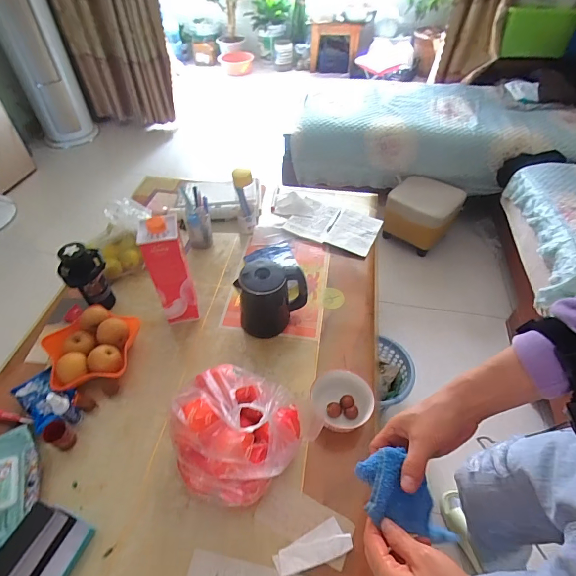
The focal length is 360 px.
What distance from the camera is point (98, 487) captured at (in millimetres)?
685

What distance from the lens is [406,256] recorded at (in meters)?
1.866

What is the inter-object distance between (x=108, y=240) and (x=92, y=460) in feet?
1.952

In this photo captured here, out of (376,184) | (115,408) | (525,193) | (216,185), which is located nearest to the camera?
(115,408)

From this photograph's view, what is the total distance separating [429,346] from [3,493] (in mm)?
1505

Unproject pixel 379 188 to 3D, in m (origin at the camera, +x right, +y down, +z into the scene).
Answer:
(0.518, -0.565, 2.094)

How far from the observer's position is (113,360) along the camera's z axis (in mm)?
804

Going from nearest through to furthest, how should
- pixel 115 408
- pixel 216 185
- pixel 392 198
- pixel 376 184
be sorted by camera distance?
pixel 115 408 → pixel 216 185 → pixel 392 198 → pixel 376 184

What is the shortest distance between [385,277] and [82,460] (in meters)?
1.431

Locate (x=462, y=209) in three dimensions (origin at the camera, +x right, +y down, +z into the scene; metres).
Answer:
(0.896, -0.403, 1.927)

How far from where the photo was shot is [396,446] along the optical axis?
0.408 meters

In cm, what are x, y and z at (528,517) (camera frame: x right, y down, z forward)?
(38.7, 37.0, 59.5)

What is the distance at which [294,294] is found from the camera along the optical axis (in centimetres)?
104.3

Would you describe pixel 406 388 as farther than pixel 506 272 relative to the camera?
No

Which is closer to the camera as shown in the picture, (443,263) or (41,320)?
(41,320)

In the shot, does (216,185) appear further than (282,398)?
Yes

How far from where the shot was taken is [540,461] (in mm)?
550

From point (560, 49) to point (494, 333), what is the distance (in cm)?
167.9

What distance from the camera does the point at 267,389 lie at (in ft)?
2.240

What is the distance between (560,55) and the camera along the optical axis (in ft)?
6.840

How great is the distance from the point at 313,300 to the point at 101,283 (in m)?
0.577

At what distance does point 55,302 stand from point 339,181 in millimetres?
1611

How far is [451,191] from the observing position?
1.907 metres
